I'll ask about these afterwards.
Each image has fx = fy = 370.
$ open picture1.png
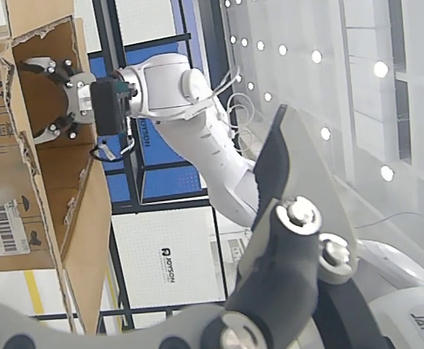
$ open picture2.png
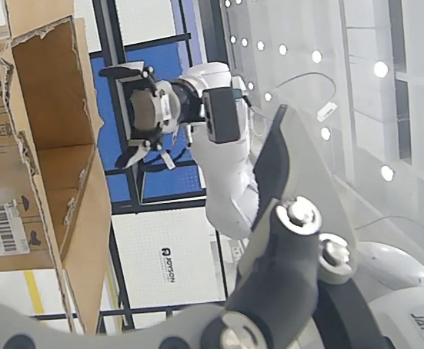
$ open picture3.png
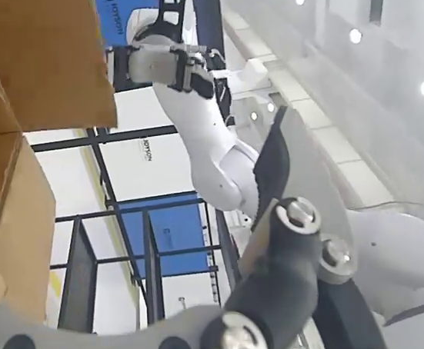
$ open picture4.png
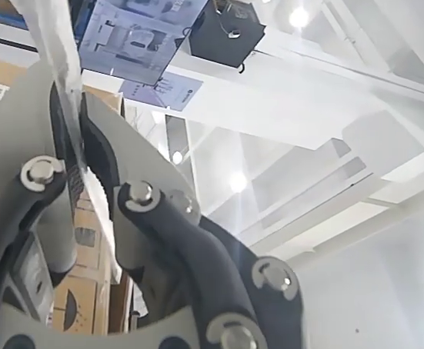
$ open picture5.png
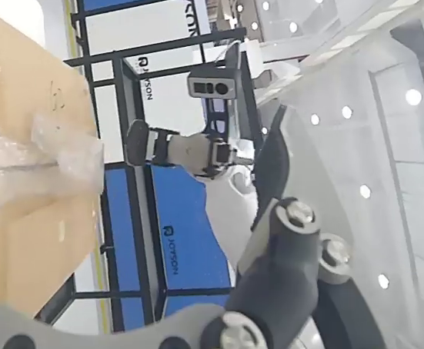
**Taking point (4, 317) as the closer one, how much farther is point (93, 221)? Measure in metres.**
around 0.44 m

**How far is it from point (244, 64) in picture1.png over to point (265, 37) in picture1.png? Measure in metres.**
around 0.57 m

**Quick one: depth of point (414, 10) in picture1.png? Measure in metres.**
around 4.33 m

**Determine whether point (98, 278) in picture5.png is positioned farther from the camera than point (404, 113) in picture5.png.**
no

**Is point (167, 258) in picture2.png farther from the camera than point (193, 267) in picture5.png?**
yes

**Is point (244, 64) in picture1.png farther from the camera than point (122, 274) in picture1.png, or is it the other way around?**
point (244, 64) in picture1.png

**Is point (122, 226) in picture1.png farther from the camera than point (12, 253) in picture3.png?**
yes

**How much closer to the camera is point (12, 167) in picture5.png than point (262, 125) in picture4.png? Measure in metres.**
4.70 m

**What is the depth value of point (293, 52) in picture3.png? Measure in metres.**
around 5.59 m

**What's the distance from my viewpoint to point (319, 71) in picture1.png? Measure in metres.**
around 5.68 m

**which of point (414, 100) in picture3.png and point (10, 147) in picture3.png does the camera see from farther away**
point (414, 100) in picture3.png

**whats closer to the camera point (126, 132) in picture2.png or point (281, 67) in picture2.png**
point (126, 132) in picture2.png

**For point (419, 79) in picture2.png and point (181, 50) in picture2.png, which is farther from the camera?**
point (419, 79) in picture2.png

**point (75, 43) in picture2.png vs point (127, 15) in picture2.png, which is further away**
point (127, 15) in picture2.png

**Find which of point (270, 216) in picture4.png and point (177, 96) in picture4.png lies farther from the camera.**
point (270, 216) in picture4.png

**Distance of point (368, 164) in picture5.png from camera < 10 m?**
yes

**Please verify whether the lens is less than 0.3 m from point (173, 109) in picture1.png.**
no

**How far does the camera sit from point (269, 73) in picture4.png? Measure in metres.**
around 4.34 m

